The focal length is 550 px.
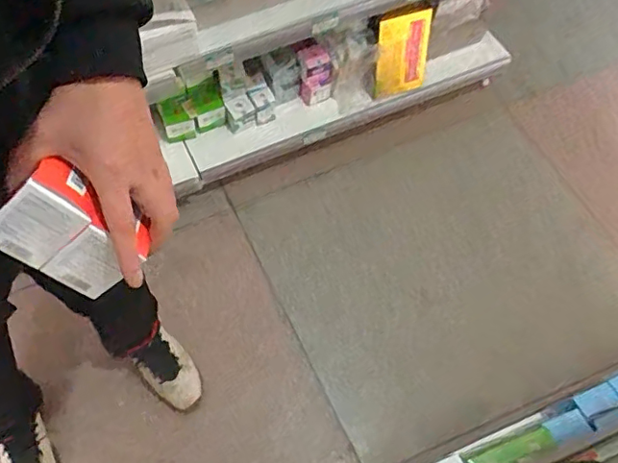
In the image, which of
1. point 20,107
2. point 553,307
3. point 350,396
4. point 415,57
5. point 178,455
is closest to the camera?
point 20,107

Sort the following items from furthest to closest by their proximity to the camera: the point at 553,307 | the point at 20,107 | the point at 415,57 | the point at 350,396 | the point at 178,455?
the point at 553,307
the point at 415,57
the point at 350,396
the point at 178,455
the point at 20,107

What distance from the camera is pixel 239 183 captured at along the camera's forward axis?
4.738 feet

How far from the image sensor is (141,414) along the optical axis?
1138mm

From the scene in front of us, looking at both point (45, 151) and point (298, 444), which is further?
point (298, 444)

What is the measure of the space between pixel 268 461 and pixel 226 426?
113mm

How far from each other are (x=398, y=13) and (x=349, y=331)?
28.51 inches

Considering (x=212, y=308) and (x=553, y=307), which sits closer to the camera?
(x=212, y=308)

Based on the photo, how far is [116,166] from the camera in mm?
387

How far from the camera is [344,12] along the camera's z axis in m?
1.246

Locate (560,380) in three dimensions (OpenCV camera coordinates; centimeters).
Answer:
(63.8, 39.1, 154.3)

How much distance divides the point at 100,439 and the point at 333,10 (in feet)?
3.472

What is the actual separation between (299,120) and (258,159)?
14.1 centimetres

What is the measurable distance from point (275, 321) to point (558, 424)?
1.906 feet

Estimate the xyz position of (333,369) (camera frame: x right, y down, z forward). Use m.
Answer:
(0.048, 0.313, 1.265)

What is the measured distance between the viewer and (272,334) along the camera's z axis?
126.5 centimetres

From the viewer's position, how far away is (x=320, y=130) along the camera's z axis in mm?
1413

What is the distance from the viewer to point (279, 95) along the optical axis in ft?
4.483

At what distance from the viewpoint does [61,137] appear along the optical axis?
0.375m

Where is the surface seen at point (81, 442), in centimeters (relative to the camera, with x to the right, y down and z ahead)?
(-49.7, 46.1, 112.5)

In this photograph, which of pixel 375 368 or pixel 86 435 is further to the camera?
pixel 375 368

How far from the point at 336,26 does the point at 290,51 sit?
0.129 m

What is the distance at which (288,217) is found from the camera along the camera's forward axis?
1.440 m
